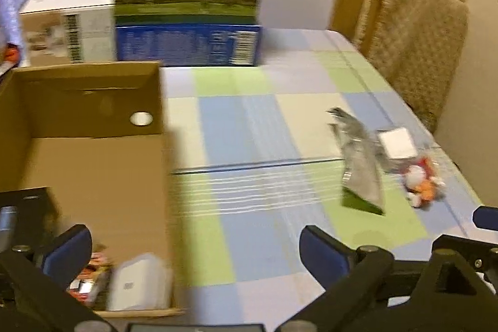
**Question:** Find the depth of the cardboard box at column 58, row 129. No need to be exact.
**Answer:** Approximately 20 inches.

**Question:** Who's farther from the camera here, the blue box at column 170, row 44 or the black product box at column 18, row 220?
**Answer:** The blue box.

**Question:** How long is the blue box at column 170, row 44 at its longest point? No need to be exact.
**Answer:** Approximately 11 inches.

